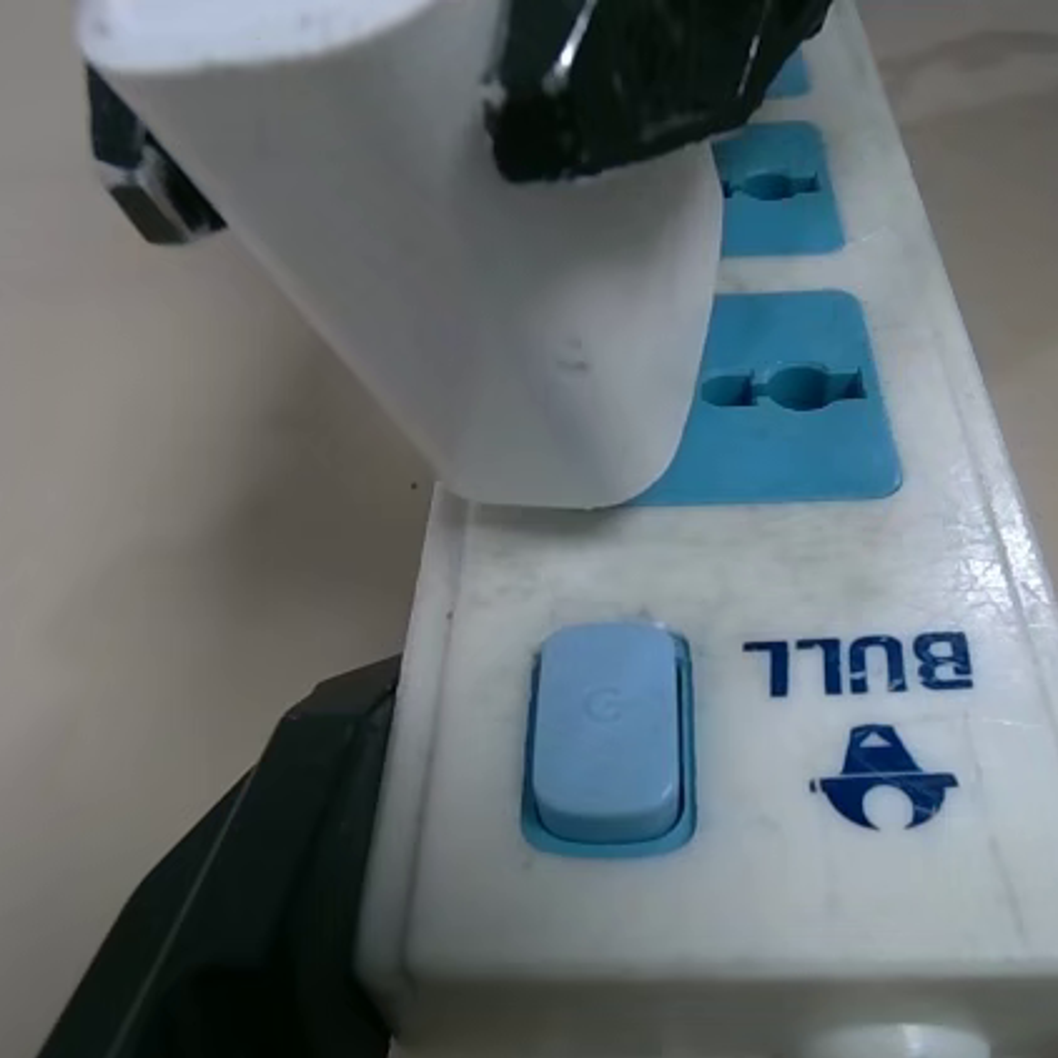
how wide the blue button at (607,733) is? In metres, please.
About 0.011 metres.
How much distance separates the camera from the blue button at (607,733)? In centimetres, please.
About 7.3 centimetres.
